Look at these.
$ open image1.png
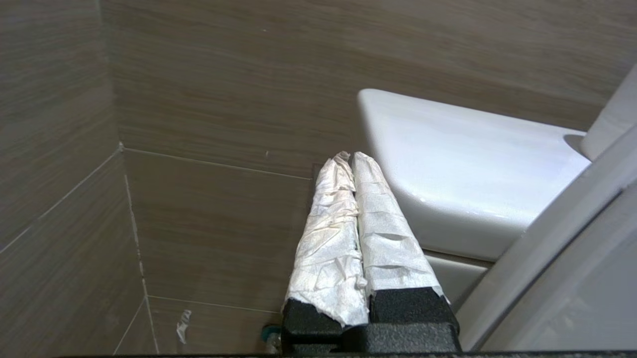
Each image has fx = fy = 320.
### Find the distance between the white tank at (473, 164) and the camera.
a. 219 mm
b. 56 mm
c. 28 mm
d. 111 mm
a

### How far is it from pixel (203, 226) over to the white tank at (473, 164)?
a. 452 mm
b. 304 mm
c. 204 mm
a

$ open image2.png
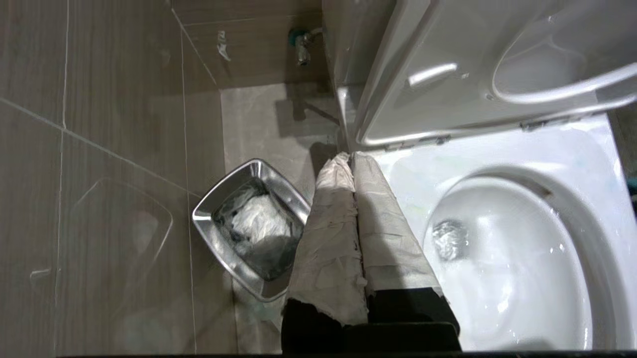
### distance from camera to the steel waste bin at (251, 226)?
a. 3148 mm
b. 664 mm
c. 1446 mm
b

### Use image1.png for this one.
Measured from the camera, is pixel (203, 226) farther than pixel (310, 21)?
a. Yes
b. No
a

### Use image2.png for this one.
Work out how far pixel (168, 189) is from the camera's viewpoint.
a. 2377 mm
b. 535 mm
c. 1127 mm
b

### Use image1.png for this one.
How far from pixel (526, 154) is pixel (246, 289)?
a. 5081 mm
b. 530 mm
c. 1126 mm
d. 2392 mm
b

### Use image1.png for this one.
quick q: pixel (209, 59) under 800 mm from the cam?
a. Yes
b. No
a

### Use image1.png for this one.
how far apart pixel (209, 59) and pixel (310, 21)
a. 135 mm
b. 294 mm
a

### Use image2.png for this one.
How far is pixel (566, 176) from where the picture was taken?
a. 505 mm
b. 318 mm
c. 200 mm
a

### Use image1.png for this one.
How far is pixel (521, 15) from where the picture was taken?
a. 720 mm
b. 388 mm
b

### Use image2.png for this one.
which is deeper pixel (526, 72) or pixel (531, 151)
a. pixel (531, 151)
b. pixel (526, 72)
a

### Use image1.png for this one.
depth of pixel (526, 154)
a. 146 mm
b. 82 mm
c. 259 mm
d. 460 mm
c

